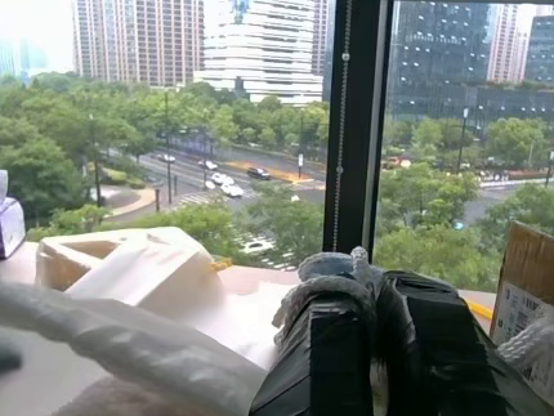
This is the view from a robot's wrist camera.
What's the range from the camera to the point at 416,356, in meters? 0.064 meters
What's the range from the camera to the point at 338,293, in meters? 0.088 meters
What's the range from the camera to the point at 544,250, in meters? 0.357 meters
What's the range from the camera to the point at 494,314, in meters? 0.409 meters
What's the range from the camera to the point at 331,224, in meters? 0.769 meters
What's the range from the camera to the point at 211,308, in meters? 0.501 meters
